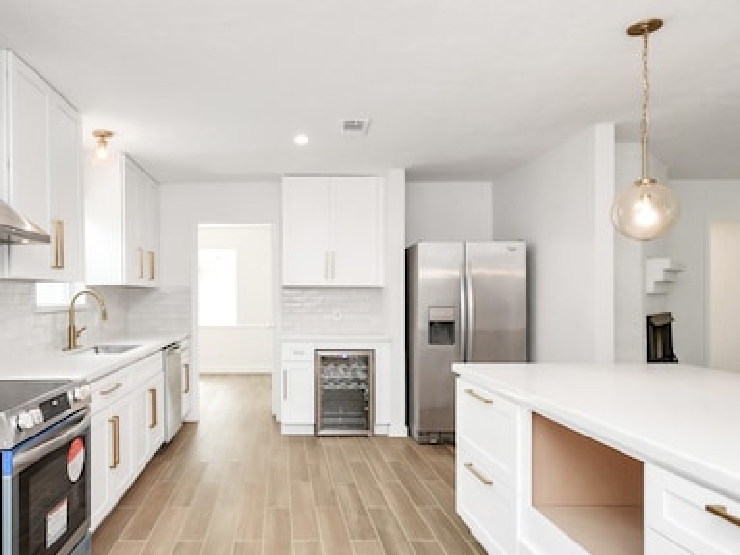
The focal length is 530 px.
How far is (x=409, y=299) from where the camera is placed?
5.02 meters

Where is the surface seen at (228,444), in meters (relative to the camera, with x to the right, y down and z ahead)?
(-1.22, 1.42, 4.37)

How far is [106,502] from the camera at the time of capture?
8.41 ft

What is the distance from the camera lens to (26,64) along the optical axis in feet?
7.72

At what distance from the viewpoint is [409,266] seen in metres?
5.07

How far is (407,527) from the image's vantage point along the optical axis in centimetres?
293

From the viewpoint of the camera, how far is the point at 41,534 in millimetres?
1747

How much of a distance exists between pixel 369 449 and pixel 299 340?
1.13 meters

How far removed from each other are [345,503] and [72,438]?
1.77m

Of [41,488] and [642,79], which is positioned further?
[642,79]

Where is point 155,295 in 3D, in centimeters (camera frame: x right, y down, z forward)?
(-216, 18, 505)

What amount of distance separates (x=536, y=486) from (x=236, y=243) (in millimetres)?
6993

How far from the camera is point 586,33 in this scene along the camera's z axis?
101 inches

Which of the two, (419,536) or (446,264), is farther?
(446,264)

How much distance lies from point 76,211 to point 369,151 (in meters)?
2.30

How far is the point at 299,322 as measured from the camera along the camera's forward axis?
5.21m

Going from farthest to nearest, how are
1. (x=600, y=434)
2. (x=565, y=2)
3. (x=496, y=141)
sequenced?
(x=496, y=141), (x=565, y=2), (x=600, y=434)

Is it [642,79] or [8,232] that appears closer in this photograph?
[8,232]

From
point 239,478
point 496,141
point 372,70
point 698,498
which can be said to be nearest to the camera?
point 698,498

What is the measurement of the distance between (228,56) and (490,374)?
192 centimetres

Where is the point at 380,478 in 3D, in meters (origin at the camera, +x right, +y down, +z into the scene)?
(0.05, 1.39, 3.71)

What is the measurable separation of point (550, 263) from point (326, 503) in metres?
2.63

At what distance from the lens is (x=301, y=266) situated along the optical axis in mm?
4914
